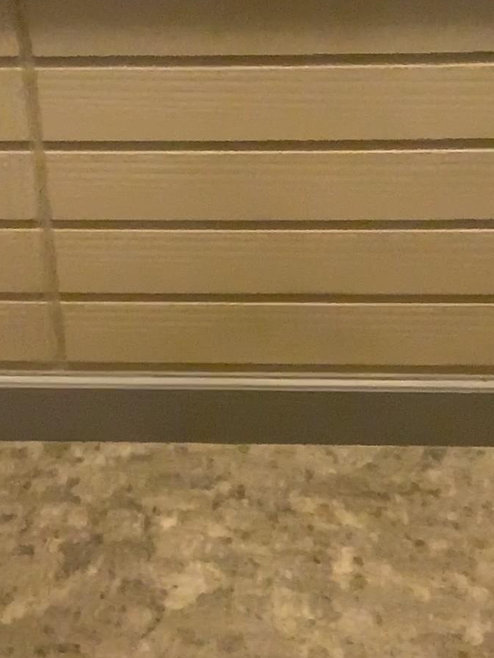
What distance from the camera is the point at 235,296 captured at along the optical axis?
475 cm

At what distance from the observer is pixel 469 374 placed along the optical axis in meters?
4.82

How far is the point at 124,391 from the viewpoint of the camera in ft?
16.2

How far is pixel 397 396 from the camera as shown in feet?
16.0

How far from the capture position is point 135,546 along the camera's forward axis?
13.9 ft

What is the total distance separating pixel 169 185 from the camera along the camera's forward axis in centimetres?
460

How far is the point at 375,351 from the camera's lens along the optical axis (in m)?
4.81

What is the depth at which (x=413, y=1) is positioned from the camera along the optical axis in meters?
4.29

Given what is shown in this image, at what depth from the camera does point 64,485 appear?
4.66m
